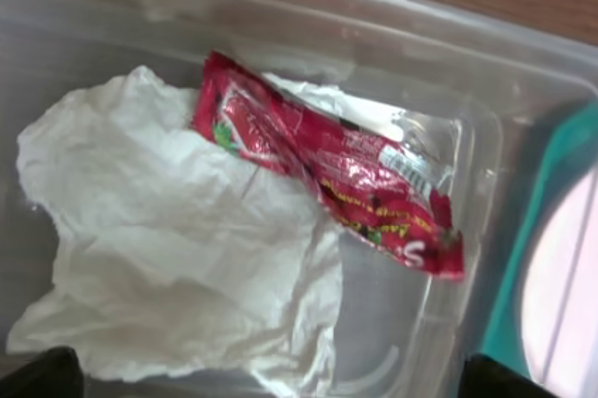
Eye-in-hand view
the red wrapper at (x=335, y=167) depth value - 0.206 m.
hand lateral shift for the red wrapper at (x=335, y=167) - Right 0.029 m.
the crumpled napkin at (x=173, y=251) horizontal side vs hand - Left.
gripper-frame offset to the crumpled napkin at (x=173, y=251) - Left 0.042 m, then down 0.031 m, then forward 0.098 m.
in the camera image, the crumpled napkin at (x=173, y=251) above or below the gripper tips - Above.
